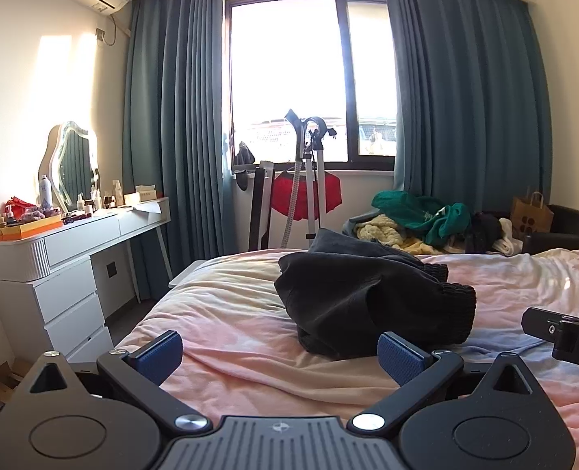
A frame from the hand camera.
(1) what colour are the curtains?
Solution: they're a dark blue-grey.
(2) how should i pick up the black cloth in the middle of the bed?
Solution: pinch a fold near its edge and lift slowly so it doesn't snag or drag the bedding.
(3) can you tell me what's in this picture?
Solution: it's a bedroom with dark fabric lying on a bed, a white dressing table with a mirror on the left, and a big window with long curtains, seen from behind a robot gripper.
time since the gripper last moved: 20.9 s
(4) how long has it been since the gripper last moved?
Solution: 20.9 s
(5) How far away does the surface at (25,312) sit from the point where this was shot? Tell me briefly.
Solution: In camera coordinates, the surface at (25,312) has a depth of 0.84 metres.
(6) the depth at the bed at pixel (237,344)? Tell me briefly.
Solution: The z-distance from the camera to the bed at pixel (237,344) is 0.45 metres.
